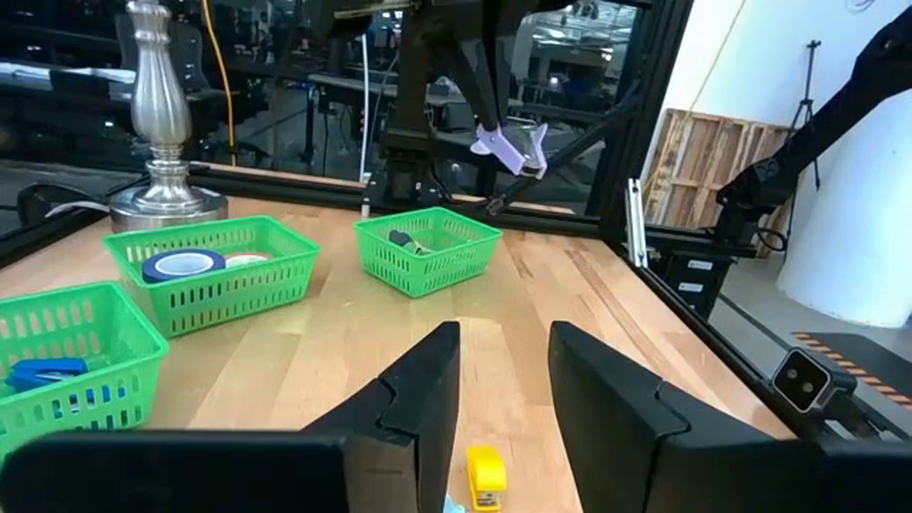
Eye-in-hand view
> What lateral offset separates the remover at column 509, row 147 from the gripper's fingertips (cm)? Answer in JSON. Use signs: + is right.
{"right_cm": 2.3}
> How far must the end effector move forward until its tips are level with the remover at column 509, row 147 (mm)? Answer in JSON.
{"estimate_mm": 228}
